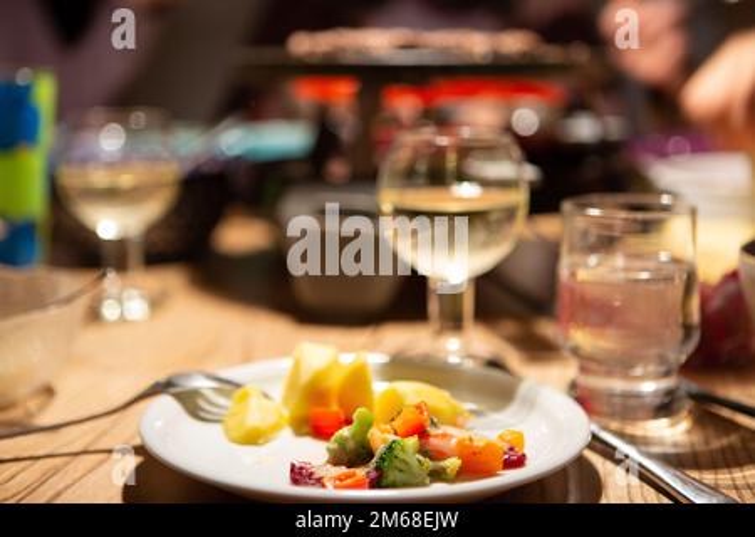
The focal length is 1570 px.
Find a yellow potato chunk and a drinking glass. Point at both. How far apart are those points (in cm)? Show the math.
Yellow potato chunk: pixel (415, 396), depth ~ 80.6 cm
Drinking glass: pixel (630, 304), depth ~ 87.6 cm
Gap in the image plane ~ 13.0 cm
Depth gap = 87.6 - 80.6 = 7.0 cm
Distance = sqrt(gap in the image plane**2 + depth gap**2) = sqrt(13.0**2 + 7.0**2) = 14.8 cm
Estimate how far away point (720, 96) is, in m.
1.262
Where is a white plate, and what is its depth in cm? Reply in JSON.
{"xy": [275, 458], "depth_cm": 77.9}
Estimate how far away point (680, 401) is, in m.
0.896
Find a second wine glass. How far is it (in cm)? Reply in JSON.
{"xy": [453, 218], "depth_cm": 99.0}
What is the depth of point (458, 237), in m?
0.991
